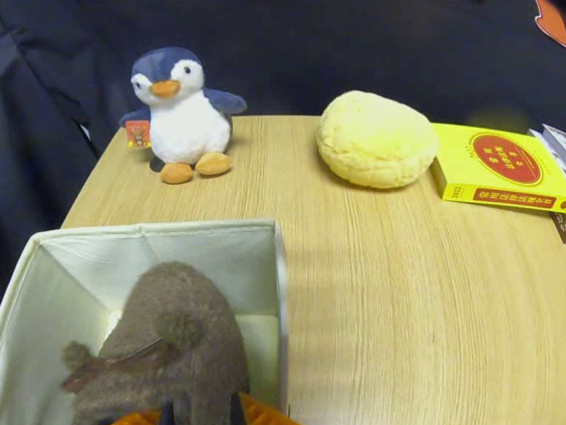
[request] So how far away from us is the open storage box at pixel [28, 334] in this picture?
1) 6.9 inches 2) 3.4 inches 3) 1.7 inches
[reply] 1
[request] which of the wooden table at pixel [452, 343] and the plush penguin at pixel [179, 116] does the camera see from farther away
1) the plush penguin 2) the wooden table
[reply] 1
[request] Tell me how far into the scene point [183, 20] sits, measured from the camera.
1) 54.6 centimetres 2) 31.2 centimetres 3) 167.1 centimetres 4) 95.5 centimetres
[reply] 1
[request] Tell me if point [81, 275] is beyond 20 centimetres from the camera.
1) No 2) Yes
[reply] 2
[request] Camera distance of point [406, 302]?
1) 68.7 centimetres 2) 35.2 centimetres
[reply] 2
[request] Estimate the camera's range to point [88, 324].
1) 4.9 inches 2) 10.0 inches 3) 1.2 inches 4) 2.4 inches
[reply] 2
